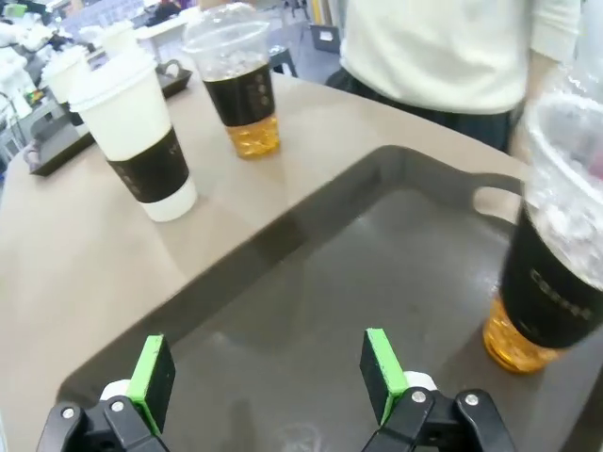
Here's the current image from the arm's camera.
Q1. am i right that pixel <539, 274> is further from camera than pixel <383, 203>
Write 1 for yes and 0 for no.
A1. 0

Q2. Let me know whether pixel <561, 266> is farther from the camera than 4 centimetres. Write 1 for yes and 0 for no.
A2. 1

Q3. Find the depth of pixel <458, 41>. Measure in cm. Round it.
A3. 40 centimetres

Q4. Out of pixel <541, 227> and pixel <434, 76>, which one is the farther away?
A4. pixel <434, 76>

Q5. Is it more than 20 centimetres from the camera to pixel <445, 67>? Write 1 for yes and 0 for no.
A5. 1

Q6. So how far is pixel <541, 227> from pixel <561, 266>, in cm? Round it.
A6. 2 centimetres

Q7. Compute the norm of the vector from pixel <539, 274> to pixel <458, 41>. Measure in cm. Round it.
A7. 42 centimetres

